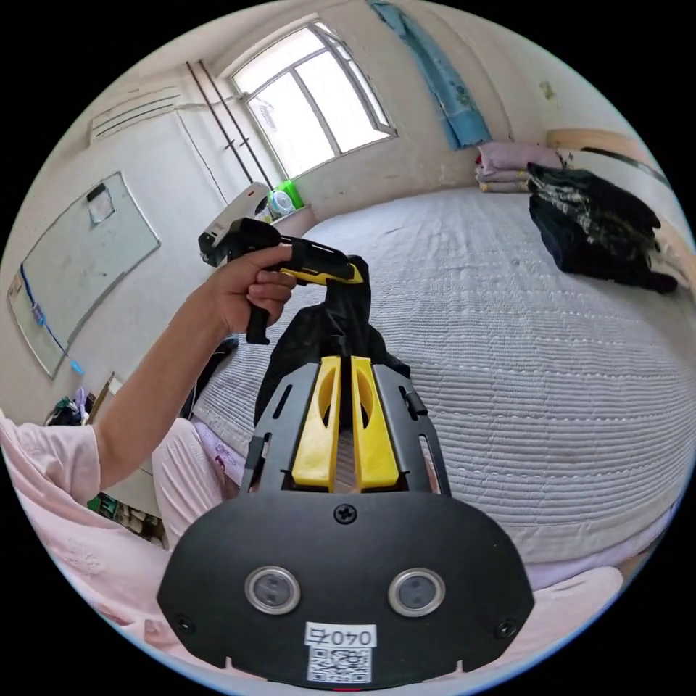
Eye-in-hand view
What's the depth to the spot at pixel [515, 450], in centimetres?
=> Maybe 19.8 centimetres.
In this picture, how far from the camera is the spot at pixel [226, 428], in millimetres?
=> I'd say 450 millimetres.
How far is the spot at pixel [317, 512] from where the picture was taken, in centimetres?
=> Maybe 4.5 centimetres.
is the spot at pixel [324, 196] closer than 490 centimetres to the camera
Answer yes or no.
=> yes
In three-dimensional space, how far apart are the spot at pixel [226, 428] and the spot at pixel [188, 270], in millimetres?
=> Roughly 1898 millimetres in a straight line.
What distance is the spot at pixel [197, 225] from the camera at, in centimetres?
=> Looks like 144.3 centimetres.
